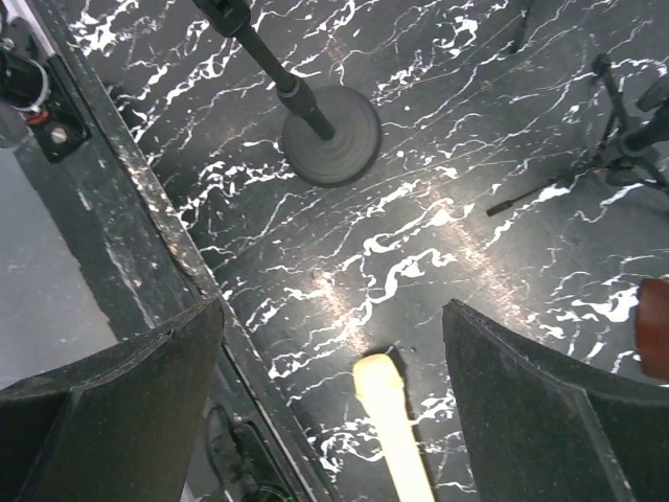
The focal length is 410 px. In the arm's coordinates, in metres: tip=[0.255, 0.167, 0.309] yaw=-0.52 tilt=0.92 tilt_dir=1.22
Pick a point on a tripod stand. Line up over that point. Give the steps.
Tripod stand: pixel (623, 154)
Going straight down, the gripper lands at: (393, 284)
Error right in the picture ≈ 0.184 m
Error up in the picture ≈ 0.104 m
Picture right, in the arm's axes = (cos(yaw), sin(yaw)) = (cos(-0.52), sin(-0.52)) = (0.868, -0.497)
Picture up, in the arm's axes = (-sin(yaw), cos(yaw)) = (0.497, 0.868)
Move = error right × picture right + error up × picture up = 0.184 × (0.868, -0.497) + 0.104 × (0.497, 0.868) = (0.211, -0.001) m
New position = tip + move = (0.255, 0.167) + (0.211, -0.001) = (0.466, 0.166) m
Length of the move = √(0.211² + (-0.001)²) = 0.211 m
Lined up to begin with (within 0.02 m)? 0.211 ≥ 0.02, so no
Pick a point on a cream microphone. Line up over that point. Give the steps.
Cream microphone: pixel (379, 386)
Going straight down, the gripper lands at: (393, 284)
Error right in the picture ≈ -0.010 m
Error up in the picture ≈ -0.098 m
Picture right, in the arm's axes = (cos(yaw), sin(yaw)) = (cos(-0.52), sin(-0.52)) = (0.868, -0.497)
Picture up, in the arm's axes = (-sin(yaw), cos(yaw)) = (0.497, 0.868)
Move = error right × picture right + error up × picture up = -0.010 × (0.868, -0.497) + (-0.098) × (0.497, 0.868) = (-0.057, -0.080) m
New position = tip + move = (0.255, 0.167) + (-0.057, -0.080) = (0.198, 0.087) m
Length of the move = √((-0.057)² + (-0.080)²) = 0.098 m
Lined up to begin with (within 0.02 m)? 0.098 ≥ 0.02, so no
